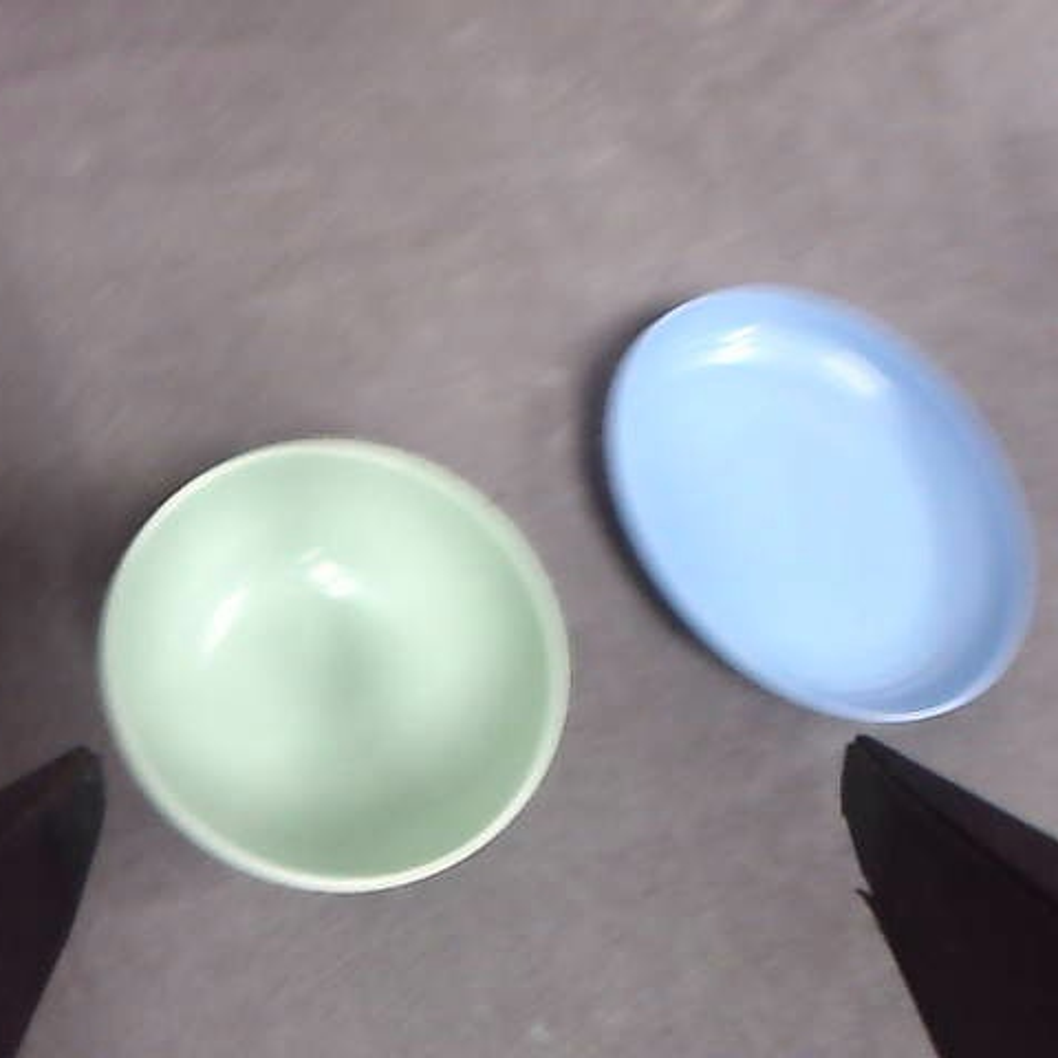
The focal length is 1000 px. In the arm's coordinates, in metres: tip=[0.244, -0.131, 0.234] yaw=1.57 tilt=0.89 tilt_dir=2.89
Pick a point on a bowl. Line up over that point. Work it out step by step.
Bowl: pixel (333, 664)
Going straight down, the gripper lands at: (278, 951)
Gap right in the picture ≈ 0.010 m
Gap up in the picture ≈ 0.089 m
Picture right, in the arm's axes = (cos(yaw), sin(yaw)) = (cos(1.57), sin(1.57)) = (0.001, 1.000)
Picture up, in the arm's axes = (-sin(yaw), cos(yaw)) = (-1.000, 0.001)
Move = gap right · picture right + gap up · picture up = 0.010 · (0.001, 1.000) + 0.089 · (-1.000, 0.001) = (-0.089, 0.010) m
Goal = tip + move = (0.244, -0.131) + (-0.089, 0.010) = (0.155, -0.121) m
Length of the move = √((-0.089)² + 0.010²) = 0.090 m
Already lined up (within 0.02 m)? 0.090 ≥ 0.02, so no
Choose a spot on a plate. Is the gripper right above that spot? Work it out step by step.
Plate: pixel (818, 505)
Going straight down, the gripper lands at: (278, 951)
Gap right in the picture ≈ 0.219 m
Gap up in the picture ≈ 0.184 m
Picture right, in the arm's axes = (cos(yaw), sin(yaw)) = (cos(1.57), sin(1.57)) = (0.001, 1.000)
Picture up, in the arm's axes = (-sin(yaw), cos(yaw)) = (-1.000, 0.001)
Move = gap right · picture right + gap up · picture up = 0.219 · (0.001, 1.000) + 0.184 · (-1.000, 0.001) = (-0.184, 0.219) m
Goal = tip + move = (0.244, -0.131) + (-0.184, 0.219) = (0.060, 0.088) m
Length of the move = √((-0.184)² + 0.219²) = 0.286 m
Lined up (within 0.02 m)? 0.286 ≥ 0.02, so no
